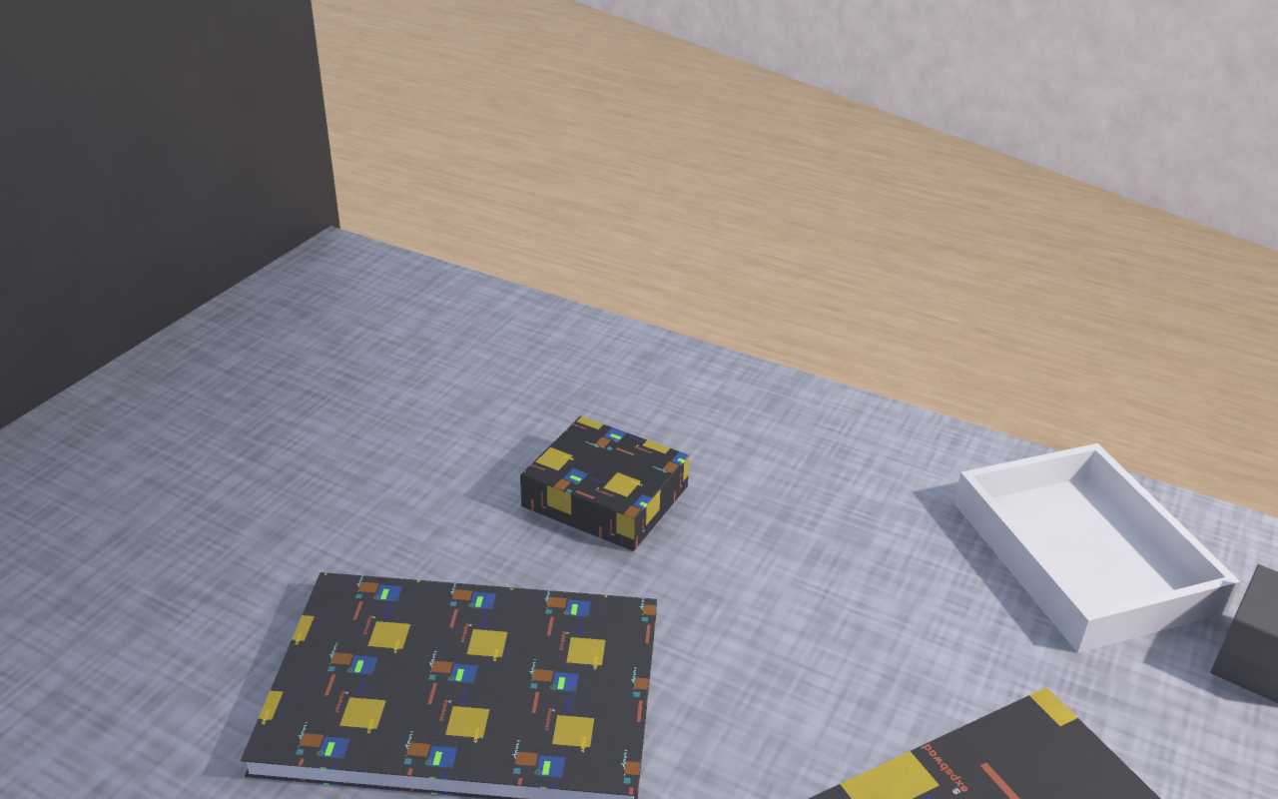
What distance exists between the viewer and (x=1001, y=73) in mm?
3283

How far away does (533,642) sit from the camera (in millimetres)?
686

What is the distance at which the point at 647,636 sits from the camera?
692 mm

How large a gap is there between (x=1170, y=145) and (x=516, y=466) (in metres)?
2.697

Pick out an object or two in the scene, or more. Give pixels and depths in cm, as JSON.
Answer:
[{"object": "box", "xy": [605, 482], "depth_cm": 77.8}]

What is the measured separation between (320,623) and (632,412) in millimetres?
286

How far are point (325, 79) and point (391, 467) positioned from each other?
3.121 m

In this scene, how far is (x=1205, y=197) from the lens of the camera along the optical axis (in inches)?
119.28

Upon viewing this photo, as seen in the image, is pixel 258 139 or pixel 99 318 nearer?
pixel 99 318

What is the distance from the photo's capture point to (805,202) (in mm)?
3103

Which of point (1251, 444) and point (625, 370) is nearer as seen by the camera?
point (625, 370)

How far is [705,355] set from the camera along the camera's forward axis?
951 mm

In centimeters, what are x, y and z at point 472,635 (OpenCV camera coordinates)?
(-9.3, 13.3, 68.9)

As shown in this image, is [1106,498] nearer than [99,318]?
Yes

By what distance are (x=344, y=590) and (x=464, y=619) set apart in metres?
0.075

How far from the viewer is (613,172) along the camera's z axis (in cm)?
321.5

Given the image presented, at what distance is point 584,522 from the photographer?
77.7 cm

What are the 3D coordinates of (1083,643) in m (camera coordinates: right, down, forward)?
(0.256, 0.140, 0.706)
